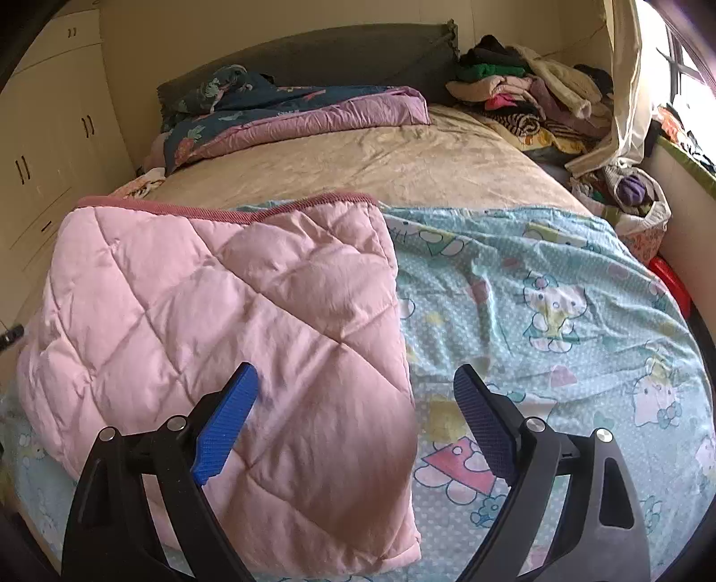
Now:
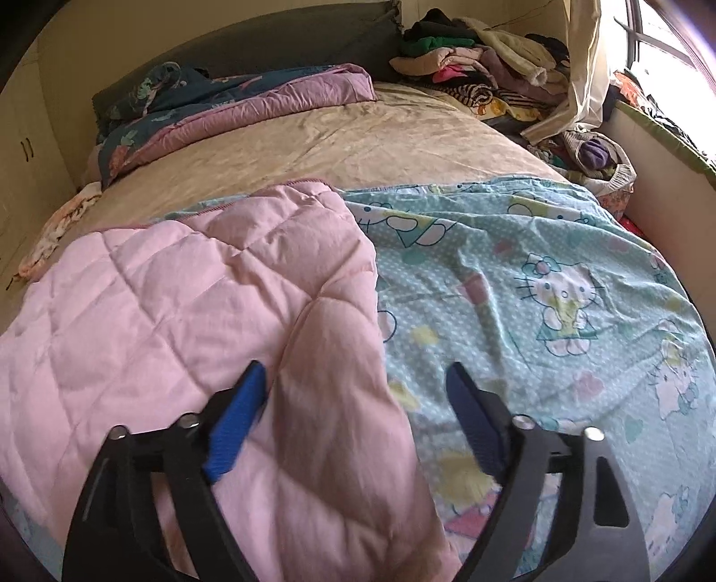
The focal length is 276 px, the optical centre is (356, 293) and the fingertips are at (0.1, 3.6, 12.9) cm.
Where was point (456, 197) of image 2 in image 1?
[480, 220]
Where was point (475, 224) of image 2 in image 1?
[488, 243]
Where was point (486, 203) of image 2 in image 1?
[505, 227]
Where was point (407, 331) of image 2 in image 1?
[422, 314]
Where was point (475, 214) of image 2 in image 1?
[491, 234]
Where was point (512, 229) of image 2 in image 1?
[518, 249]
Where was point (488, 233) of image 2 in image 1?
[498, 251]
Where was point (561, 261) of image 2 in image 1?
[560, 280]
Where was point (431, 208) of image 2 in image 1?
[457, 228]
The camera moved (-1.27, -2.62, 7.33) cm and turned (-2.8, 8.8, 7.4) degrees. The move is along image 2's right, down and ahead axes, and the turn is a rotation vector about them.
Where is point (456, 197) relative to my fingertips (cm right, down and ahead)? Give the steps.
Same point in image 1: (480, 220)
Lens distortion: too large to triangulate
Depth: about 28.9 cm
Right of the camera: about 11.6 cm
Down from the camera: about -11.1 cm
Offset = (right, down, depth) - fingertips = (11.6, -11.1, 28.9) - (0.1, 3.6, 12.9) = (11.5, -14.7, 16.0) cm
Between the fingers? no
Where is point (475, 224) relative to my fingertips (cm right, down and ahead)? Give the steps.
Same point in image 1: (488, 243)
Lens distortion: too large to triangulate
Depth: about 24.2 cm
Right of the camera: about 11.4 cm
Down from the camera: about -6.6 cm
Offset = (right, down, depth) - fingertips = (11.4, -6.6, 24.2) - (0.1, 3.6, 12.9) = (11.3, -10.2, 11.3) cm
Between the fingers? no
